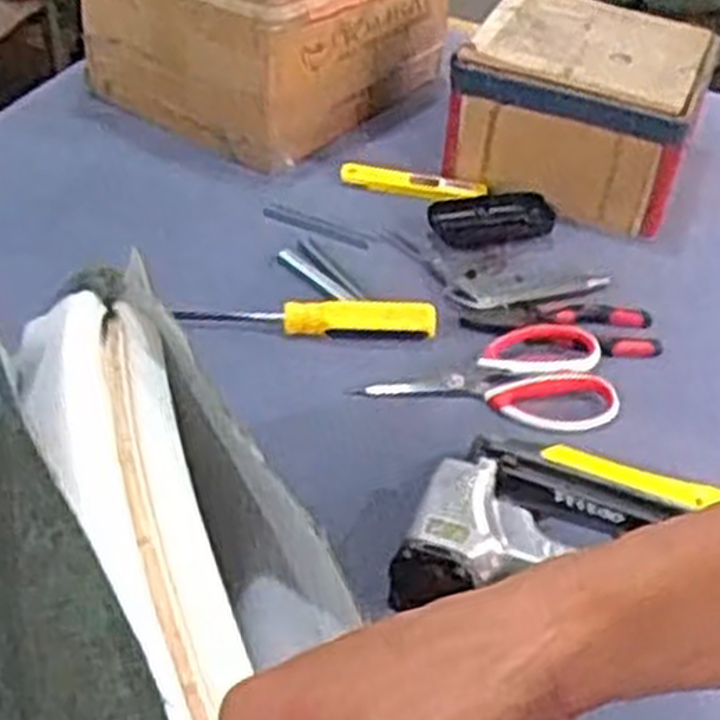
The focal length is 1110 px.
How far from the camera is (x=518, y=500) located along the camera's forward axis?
70.7cm

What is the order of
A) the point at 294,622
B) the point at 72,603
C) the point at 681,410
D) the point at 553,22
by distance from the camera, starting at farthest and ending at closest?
the point at 553,22 → the point at 681,410 → the point at 294,622 → the point at 72,603

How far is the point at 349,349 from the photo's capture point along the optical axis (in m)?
0.844

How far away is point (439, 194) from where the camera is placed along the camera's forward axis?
102.4 centimetres

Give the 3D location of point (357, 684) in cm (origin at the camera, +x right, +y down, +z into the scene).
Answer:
(0.0, 8.4, 29.3)

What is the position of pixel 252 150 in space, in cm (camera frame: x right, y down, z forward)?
(-10.0, -19.6, 104.2)

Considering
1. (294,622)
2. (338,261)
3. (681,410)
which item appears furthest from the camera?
(338,261)

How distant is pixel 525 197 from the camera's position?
998 mm

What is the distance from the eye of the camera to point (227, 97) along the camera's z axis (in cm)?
100.5

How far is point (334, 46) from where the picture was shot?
3.346 ft

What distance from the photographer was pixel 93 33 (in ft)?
3.576

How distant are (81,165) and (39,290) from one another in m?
0.149

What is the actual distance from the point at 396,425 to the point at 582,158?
13.69 inches

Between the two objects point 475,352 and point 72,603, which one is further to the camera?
point 475,352

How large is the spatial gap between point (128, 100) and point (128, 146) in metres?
0.053

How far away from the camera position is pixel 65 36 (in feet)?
7.877

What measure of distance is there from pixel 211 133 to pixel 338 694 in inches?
32.60

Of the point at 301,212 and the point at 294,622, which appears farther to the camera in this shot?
the point at 301,212

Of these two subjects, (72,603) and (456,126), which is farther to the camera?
(456,126)

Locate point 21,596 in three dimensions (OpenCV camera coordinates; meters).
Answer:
(-0.122, 0.085, 0.422)

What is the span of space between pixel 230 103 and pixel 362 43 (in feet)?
0.475

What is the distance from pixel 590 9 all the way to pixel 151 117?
0.448 metres

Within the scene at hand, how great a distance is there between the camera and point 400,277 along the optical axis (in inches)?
35.94
